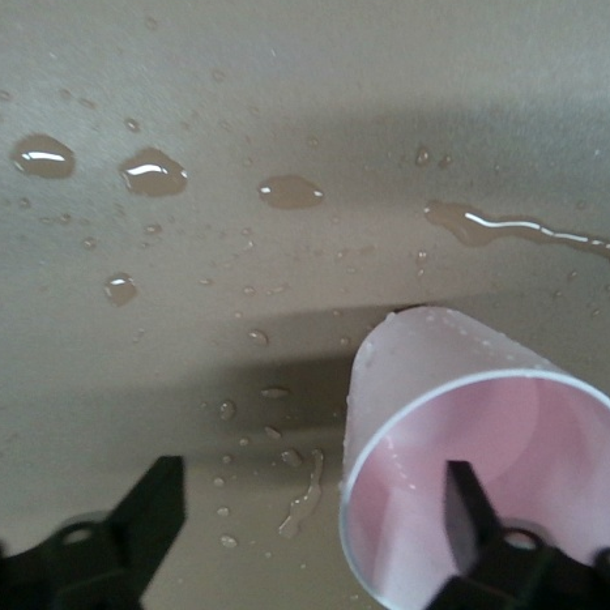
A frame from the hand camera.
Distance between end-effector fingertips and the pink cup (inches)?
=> Approximately 2.9 inches.
